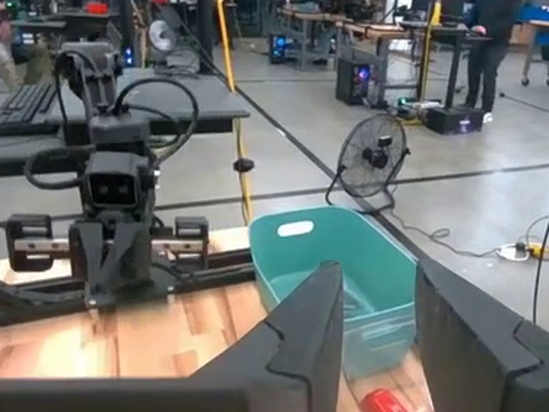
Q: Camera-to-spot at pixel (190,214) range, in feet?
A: 9.5
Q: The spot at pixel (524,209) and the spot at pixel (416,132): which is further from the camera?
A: spot at pixel (416,132)
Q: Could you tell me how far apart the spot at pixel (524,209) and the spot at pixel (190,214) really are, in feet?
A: 7.1
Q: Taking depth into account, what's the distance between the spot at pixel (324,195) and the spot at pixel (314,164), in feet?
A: 1.8
